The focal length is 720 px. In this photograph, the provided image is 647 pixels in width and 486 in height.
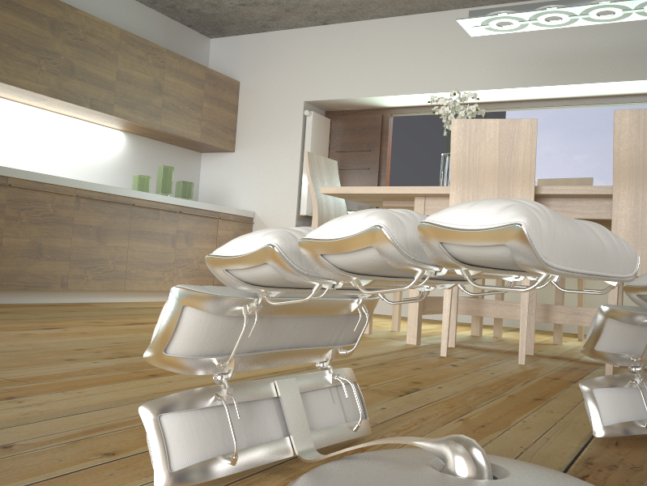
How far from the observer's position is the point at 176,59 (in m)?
5.80

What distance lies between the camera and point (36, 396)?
5.43 ft

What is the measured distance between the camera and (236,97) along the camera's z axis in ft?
21.5

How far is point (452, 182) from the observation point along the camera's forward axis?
3.13 m

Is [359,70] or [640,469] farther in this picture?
[359,70]

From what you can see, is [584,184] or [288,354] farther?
[584,184]

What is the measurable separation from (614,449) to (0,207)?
3.65 meters

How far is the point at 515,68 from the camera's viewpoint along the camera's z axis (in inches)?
213

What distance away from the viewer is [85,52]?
4953 millimetres

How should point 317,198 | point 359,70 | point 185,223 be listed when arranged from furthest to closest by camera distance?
point 359,70, point 185,223, point 317,198

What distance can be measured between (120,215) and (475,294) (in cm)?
410

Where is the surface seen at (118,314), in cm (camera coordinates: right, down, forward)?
(-116, 40, 405)

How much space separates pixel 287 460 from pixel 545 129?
4.95 metres

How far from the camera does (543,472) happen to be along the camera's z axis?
1079 mm

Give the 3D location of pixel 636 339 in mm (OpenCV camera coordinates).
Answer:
(695, 215, 1613)

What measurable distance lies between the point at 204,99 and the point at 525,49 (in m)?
2.67

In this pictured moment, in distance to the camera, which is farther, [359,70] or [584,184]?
[359,70]

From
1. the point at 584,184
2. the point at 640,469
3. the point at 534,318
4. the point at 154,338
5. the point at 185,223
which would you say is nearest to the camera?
the point at 154,338

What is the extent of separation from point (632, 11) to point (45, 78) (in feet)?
11.6

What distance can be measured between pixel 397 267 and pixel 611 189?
235 centimetres

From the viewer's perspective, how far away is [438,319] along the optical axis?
5563mm

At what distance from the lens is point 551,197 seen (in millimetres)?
3191

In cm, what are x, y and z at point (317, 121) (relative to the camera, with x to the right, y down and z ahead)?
(-5, -107, 632)
